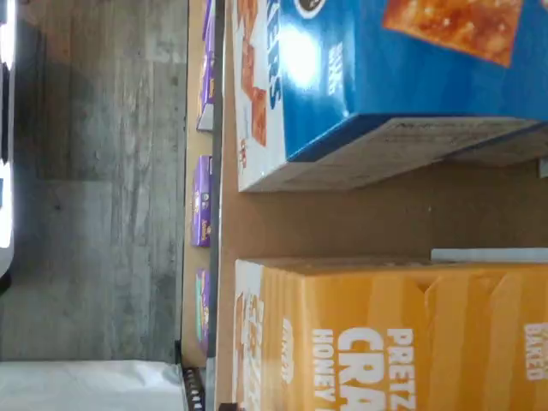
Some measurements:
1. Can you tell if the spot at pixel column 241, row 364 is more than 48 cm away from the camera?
No.
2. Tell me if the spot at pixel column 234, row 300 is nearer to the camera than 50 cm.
Yes.
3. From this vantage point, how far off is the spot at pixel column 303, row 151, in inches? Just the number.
7.2
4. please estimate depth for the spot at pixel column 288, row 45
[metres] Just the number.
0.197
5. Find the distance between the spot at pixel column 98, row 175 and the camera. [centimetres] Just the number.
100.2
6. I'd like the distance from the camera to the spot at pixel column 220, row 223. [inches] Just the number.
13.2
